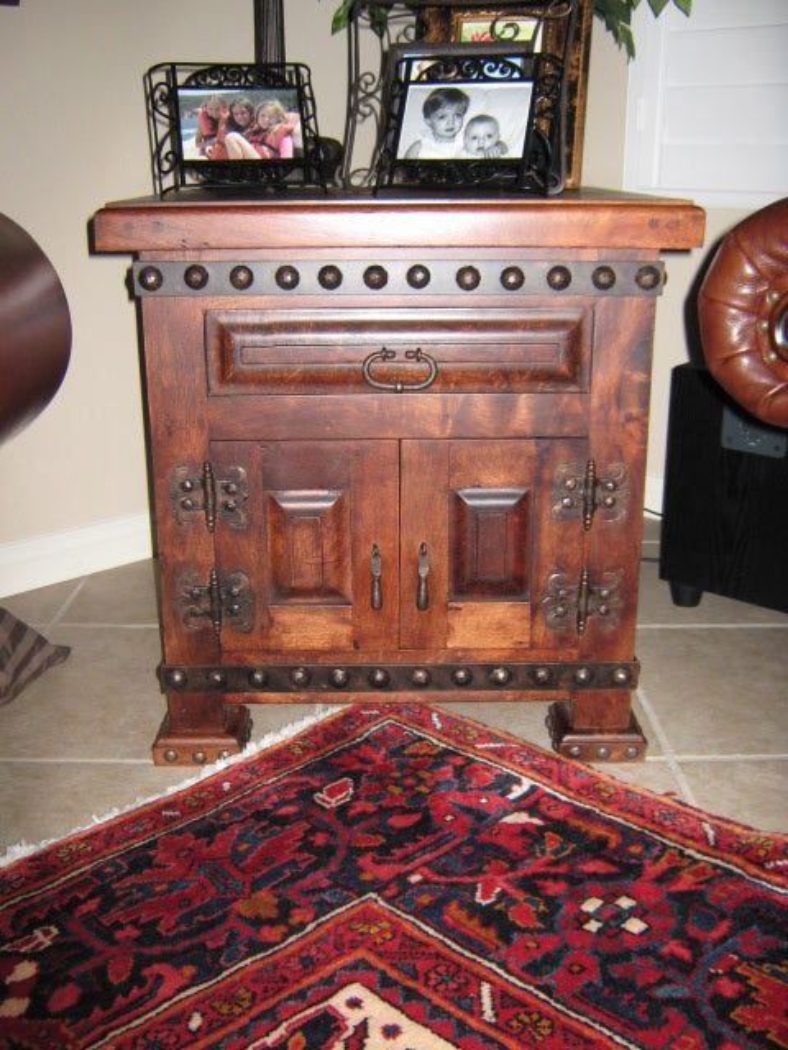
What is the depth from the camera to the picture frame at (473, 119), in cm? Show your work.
Edge pixels: (377, 148), (550, 148)
Real size across the view ≈ 23.9 cm
Size in pixels = 550 − 377 = 173 px
Focal length ≈ 1050 px
Depth = focal length × real size ÷ size in pixels = 1050 × 23.9 ÷ 173 = 145.1 cm
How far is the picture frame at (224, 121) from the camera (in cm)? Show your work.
Edge pixels: (147, 131), (319, 131)
Real size across the view ≈ 24.4 cm
Size in pixels = 319 − 147 = 172 px
Depth = focal length × real size ÷ size in pixels = 1050 × 24.4 ÷ 172 = 149.0 cm
